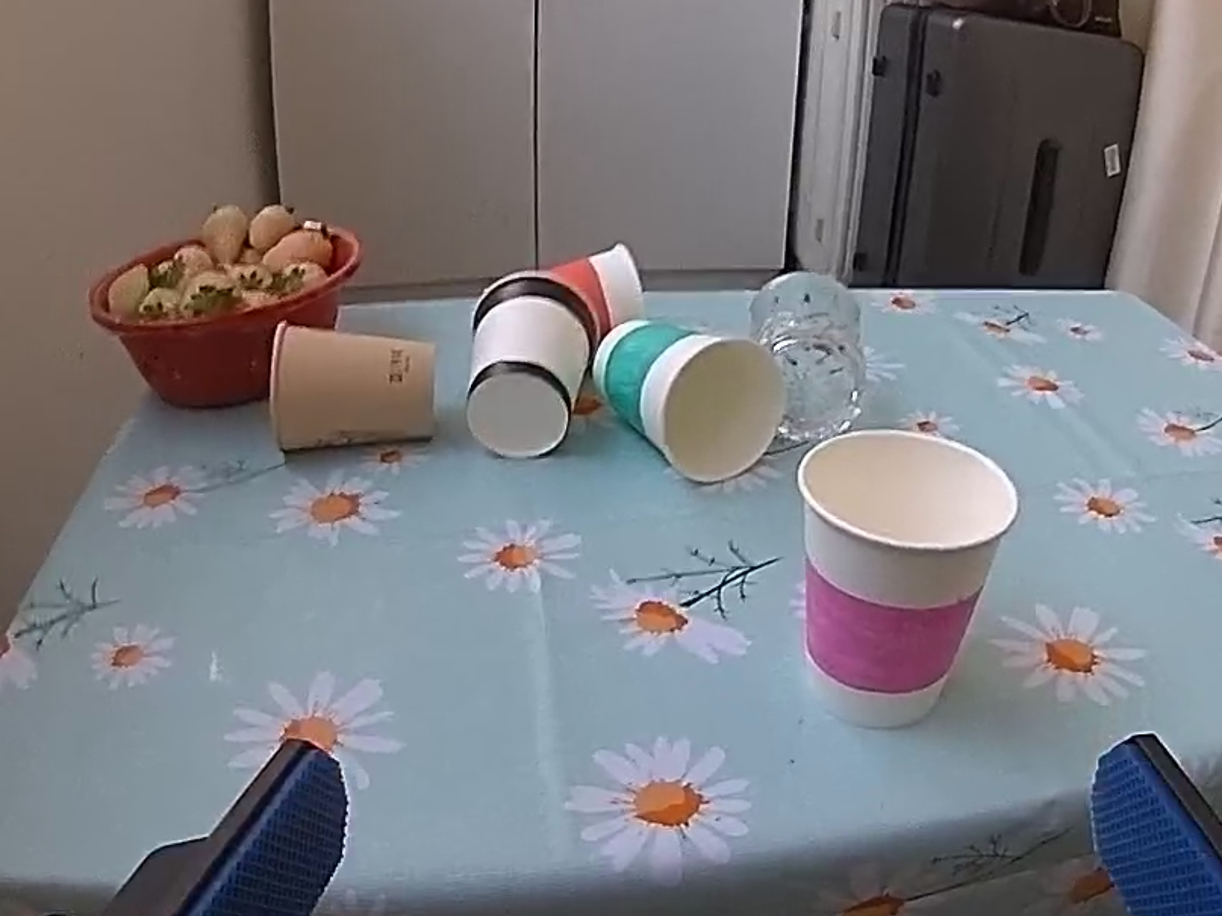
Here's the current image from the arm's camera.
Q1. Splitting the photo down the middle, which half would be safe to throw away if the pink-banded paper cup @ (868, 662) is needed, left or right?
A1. left

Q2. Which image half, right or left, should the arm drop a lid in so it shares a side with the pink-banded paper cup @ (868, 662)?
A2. right

